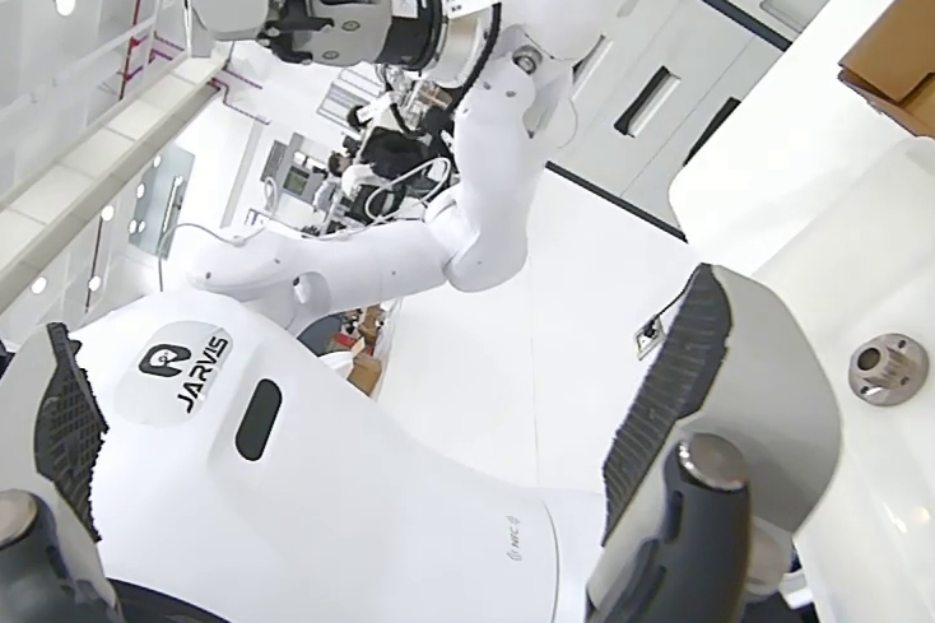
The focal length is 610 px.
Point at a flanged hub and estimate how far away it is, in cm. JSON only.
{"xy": [889, 368], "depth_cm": 41.8}
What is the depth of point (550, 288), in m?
3.831
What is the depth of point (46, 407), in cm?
10.1
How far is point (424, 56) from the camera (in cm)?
41.9
